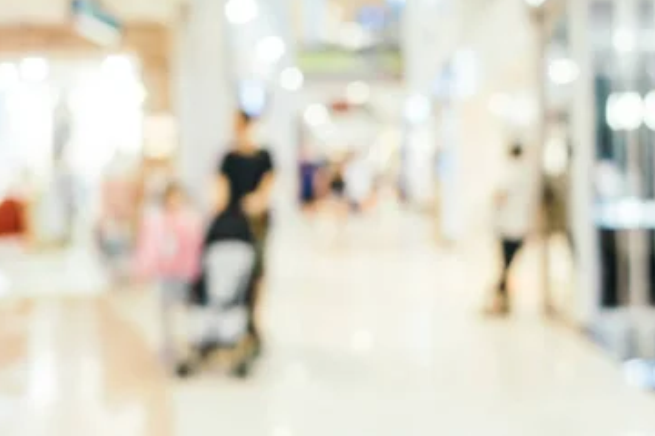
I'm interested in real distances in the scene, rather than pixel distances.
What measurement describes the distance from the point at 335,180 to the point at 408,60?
10617 mm

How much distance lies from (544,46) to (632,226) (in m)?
1.76

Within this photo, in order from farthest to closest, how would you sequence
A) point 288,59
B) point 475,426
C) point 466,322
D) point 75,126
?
point 288,59, point 75,126, point 466,322, point 475,426

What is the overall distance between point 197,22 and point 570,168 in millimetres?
5567

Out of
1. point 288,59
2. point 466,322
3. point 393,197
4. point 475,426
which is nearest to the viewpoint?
point 475,426

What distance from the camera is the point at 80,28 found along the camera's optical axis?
9.43 meters

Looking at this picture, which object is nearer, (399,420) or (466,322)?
(399,420)

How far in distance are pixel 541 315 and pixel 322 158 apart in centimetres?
2988

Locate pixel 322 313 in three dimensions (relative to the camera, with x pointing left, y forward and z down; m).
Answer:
(0.04, 8.78, 0.78)

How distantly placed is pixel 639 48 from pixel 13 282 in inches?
272

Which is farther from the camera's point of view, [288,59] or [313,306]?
[288,59]

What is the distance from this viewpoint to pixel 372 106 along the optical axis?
40970 mm

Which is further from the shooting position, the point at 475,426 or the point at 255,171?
the point at 255,171

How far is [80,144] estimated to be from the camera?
15.0 m

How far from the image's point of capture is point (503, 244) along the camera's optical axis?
8287 millimetres

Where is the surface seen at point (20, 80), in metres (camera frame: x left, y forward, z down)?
(4.14, 14.39, -1.86)

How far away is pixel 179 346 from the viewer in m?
7.06

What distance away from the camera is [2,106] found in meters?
14.7

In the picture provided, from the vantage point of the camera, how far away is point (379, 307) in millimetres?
9047

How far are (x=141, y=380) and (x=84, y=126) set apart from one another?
9173 mm

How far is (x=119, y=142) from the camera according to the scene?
14.4m

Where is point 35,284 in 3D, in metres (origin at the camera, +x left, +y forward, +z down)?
(3.06, 11.24, 0.69)

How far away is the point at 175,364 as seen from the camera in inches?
249
